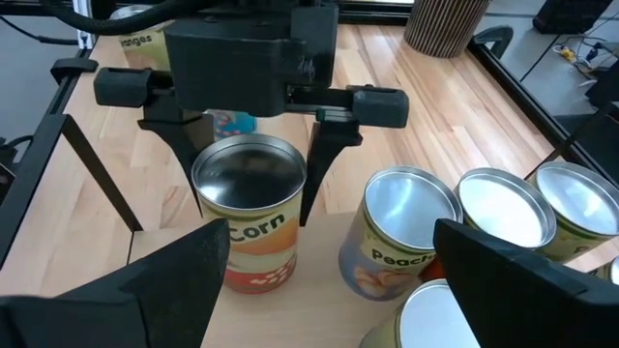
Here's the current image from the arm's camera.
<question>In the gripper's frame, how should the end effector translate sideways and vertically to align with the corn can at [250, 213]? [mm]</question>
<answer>left 42 millimetres and down 23 millimetres</answer>
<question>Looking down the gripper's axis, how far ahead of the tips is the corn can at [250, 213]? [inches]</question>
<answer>roughly 2.3 inches</answer>
